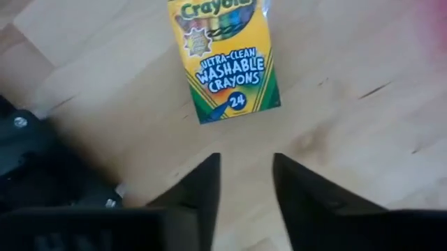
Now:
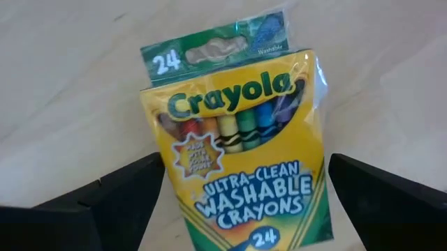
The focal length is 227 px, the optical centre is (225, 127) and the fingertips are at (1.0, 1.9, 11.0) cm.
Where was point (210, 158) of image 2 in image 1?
[204, 44]
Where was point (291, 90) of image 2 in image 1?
[249, 2]
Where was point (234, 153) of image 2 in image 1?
[218, 40]
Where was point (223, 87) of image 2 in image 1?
[211, 0]
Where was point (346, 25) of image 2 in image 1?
out of view
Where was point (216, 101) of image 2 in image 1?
[207, 8]
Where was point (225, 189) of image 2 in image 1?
[213, 64]
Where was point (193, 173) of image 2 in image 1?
[195, 53]
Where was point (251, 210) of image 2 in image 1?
[228, 80]
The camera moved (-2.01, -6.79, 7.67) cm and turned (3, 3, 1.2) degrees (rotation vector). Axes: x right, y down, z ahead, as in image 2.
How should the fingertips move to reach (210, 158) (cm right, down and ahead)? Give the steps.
In image 1: (204, 44)
Lens distortion: small
Without the rotation = (204, 44) rotated by (-3, -3, -1.2) degrees = (191, 57)
Disparity in y = 57 - 158 = -101 px
Pixels from centre = 57 - 127 = -70 px
Depth = (focal length * move down - pixels from centre * move ahead) / disparity = (227 * (-6.79) - (-70) * 7.67) / (-101) = (-1541.33 - (-536.9)) / (-101) = -1004.43 / (-101) = 9.9 cm
Right of the camera = (x - centre x) * depth / focal length = (210 - 225) * 9.9 / 227 = -0.7 cm
Down from the camera = (y - centre y) * depth / focal length = (158 - 127) * 9.9 / 227 = 1.4 cm
Offset = (right, down, depth) - fingertips = (-0.7, 1.4, 9.9) - (1.0, 1.9, 11.0) = (-1.7, -0.5, -1.1) cm
Between the fingers? yes
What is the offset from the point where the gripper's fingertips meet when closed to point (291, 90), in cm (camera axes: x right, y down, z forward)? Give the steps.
In image 1: (249, 2)
Lens distortion: small
Without the rotation = (249, 2) rotated by (-3, -3, -1.2) degrees = (234, 17)
Disparity in y = 17 - 90 = -73 px
Pixels from centre = 17 - 127 = -110 px
Depth = (focal length * move down - pixels from centre * move ahead) / disparity = (227 * (-6.79) - (-110) * 7.67) / (-73) = (-1541.33 - (-843.7)) / (-73) = -697.63 / (-73) = 9.6 cm
Right of the camera = (x - centre x) * depth / focal length = (291 - 225) * 9.6 / 227 = 2.8 cm
Down from the camera = (y - centre y) * depth / focal length = (90 - 127) * 9.6 / 227 = -1.6 cm
Offset = (right, down, depth) - fingertips = (2.8, -1.6, 9.6) - (1.0, 1.9, 11.0) = (1.8, -3.5, -1.4) cm
Between the fingers? no
